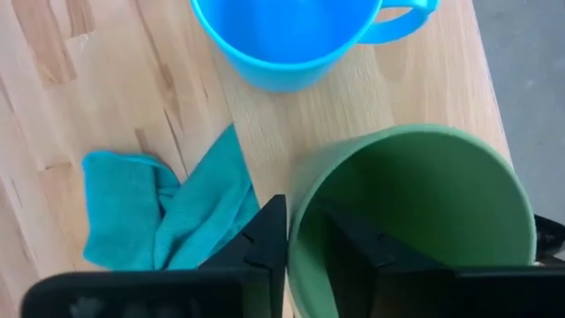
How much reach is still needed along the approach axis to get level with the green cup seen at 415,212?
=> 1.5 in
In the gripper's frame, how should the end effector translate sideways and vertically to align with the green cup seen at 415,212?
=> right: 2.4 in, down: 1.0 in
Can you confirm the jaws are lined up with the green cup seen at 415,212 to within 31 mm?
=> no
